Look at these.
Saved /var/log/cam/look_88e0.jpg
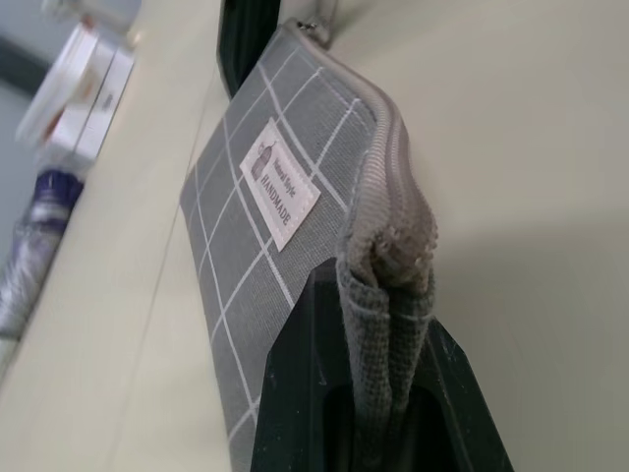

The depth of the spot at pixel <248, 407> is 128 mm.
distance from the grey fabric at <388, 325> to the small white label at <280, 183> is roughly 99 mm
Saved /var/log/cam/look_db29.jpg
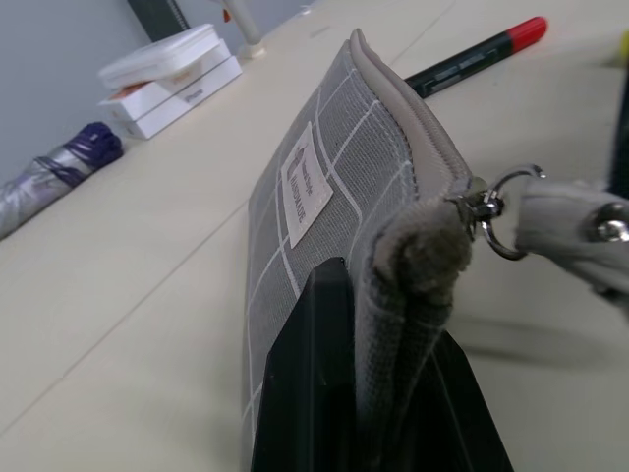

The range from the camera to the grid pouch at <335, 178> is 123 mm.
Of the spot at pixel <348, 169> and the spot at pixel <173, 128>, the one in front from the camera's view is the spot at pixel <348, 169>.
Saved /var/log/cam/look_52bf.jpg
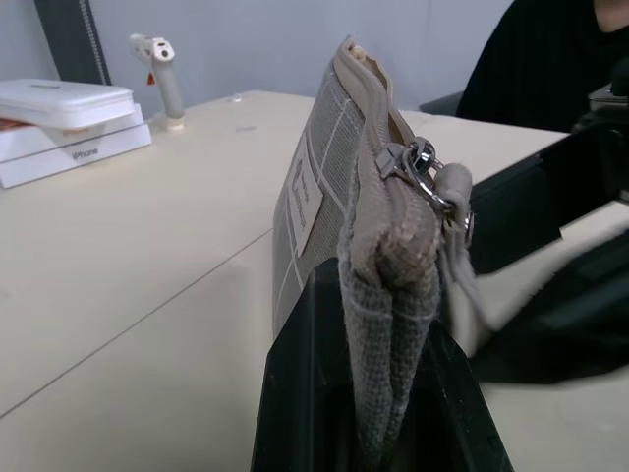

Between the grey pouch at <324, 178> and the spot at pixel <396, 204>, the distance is 67 mm.
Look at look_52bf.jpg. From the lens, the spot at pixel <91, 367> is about 203 mm away.
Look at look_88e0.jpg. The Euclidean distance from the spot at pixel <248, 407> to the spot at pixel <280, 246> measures 55 mm.
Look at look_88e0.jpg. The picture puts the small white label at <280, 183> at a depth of 146 mm.
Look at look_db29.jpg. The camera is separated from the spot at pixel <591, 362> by 116 mm.
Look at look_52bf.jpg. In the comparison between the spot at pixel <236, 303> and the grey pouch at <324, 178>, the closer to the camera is the grey pouch at <324, 178>.
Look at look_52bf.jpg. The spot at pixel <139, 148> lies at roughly 511 mm from the camera.
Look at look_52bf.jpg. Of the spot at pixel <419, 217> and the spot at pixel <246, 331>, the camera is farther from the spot at pixel <246, 331>.
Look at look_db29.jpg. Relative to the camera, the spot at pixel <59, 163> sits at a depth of 467 mm.
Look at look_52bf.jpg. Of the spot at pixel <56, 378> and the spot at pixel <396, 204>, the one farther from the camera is the spot at pixel <56, 378>.
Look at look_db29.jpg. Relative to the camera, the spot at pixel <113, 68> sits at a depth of 532 mm.
